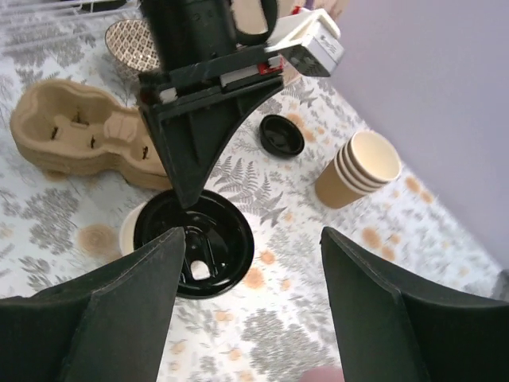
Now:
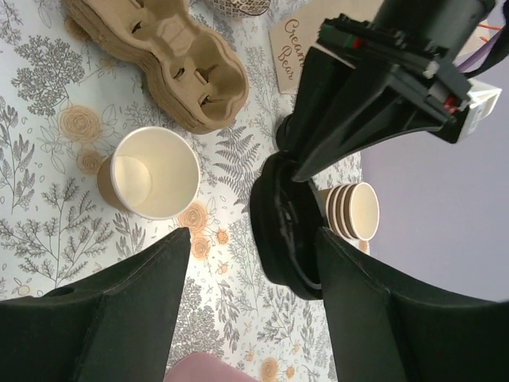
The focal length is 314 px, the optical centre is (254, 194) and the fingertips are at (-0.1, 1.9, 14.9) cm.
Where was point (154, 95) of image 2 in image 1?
[134, 181]
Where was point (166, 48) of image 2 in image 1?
[119, 141]
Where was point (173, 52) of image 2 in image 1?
[125, 140]
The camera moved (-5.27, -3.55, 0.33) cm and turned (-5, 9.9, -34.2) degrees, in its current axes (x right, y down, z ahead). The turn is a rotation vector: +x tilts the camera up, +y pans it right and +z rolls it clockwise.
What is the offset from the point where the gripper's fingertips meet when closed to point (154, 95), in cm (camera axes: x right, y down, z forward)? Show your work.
Same point in image 1: (134, 181)
Lens distortion: small
Without the rotation = (134, 181) rotated by (5, -9.9, 34.2) degrees = (108, 64)
Disparity in x = 108 - 154 = -46 px
Pixels from centre = 108 - 254 = -146 px
Depth = (focal length * move right - pixels from centre * move ahead) / disparity = (314 * (-5.27) - (-146) * 0.33) / (-46) = (-1654.78 - (-48.18)) / (-46) = -1606.6 / (-46) = 34.9 cm
Right of the camera ≈ -11.2 cm
Down from the camera ≈ -11.1 cm
Offset = (right, down, depth) - fingertips = (-11.2, -11.1, 34.9) - (-0.1, 1.9, 14.9) = (-11.1, -13.0, 20.0) cm
Would closing now pinch that exact spot? no
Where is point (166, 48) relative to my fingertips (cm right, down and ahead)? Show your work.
Same point in image 1: (119, 141)
Lens distortion: small
Without the rotation = (119, 141) rotated by (5, -9.9, 34.2) degrees = (117, 16)
Disparity in x = 117 - 166 = -49 px
Pixels from centre = 117 - 254 = -137 px
Depth = (focal length * move right - pixels from centre * move ahead) / disparity = (314 * (-5.27) - (-137) * 0.33) / (-49) = (-1654.78 - (-45.21)) / (-49) = -1609.57 / (-49) = 32.8 cm
Right of the camera ≈ -9.3 cm
Down from the camera ≈ -15.4 cm
Offset = (right, down, depth) - fingertips = (-9.3, -15.4, 32.8) - (-0.1, 1.9, 14.9) = (-9.2, -17.3, 17.9) cm
Would closing now pinch that exact spot? no
